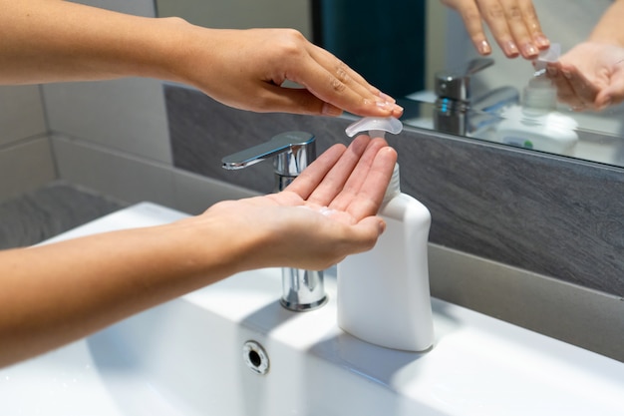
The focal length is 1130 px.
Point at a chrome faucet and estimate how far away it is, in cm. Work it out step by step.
Position in the image: (285, 172)
Endpoints: (275, 136), (307, 309)
Span in pixels = √((307 - 275)² + (309 - 136)²) = 176 px
True span ≈ 15.0 cm
Distance = focal length × true span / span in pixels = 1130 × 15.0 / 176 = 96.3 cm
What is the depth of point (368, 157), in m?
0.893
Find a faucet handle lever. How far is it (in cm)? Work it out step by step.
Position in the image: (271, 151)
Endpoints: (222, 163), (314, 139)
Span in pixels = √((314 - 222)² + (163 - 139)²) = 95 px
True span ≈ 7.9 cm
Distance = focal length × true span / span in pixels = 1130 × 7.9 / 95 = 94.0 cm
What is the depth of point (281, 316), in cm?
99.0
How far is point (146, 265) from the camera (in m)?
0.767
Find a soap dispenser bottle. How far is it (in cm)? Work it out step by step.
Position in the image: (391, 274)
Endpoints: (387, 346), (397, 121)
Span in pixels = √((397 - 387)² + (346 - 121)²) = 225 px
True span ≈ 18.3 cm
Distance = focal length × true span / span in pixels = 1130 × 18.3 / 225 = 91.9 cm
